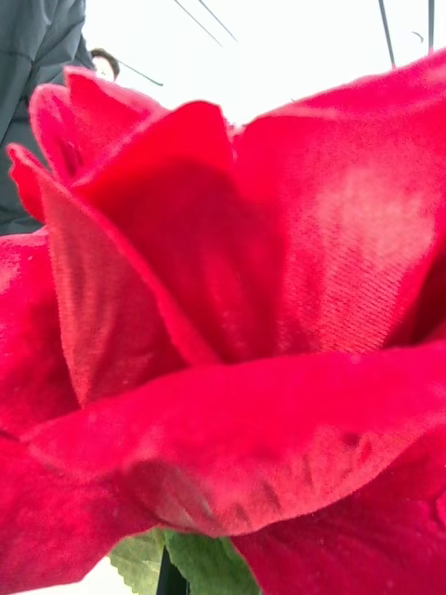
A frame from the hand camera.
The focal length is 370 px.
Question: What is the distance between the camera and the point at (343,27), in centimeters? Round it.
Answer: 374 cm

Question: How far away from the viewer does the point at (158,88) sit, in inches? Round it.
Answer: 265 in

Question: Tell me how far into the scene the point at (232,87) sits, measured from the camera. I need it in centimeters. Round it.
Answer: 532 cm

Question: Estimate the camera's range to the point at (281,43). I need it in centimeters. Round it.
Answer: 444 cm

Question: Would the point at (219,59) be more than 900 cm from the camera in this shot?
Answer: No

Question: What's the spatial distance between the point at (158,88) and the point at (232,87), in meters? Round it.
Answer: 2.09 m

